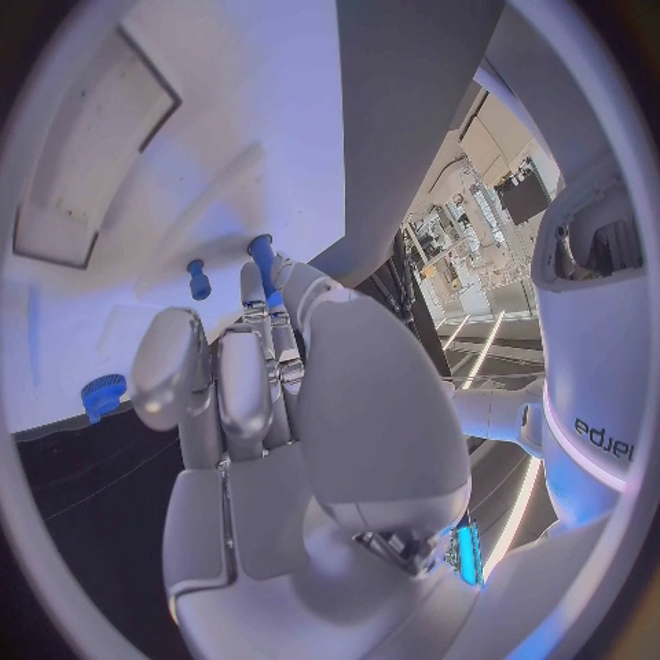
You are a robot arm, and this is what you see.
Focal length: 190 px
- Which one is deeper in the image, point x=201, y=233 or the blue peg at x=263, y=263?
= blue peg at x=263, y=263
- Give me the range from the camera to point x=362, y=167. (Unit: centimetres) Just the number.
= 13.3
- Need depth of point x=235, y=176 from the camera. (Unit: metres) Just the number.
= 0.079
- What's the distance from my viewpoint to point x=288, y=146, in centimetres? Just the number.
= 8.2
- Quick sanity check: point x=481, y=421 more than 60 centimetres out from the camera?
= no
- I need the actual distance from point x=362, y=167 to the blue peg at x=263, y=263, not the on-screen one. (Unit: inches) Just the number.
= 4.1
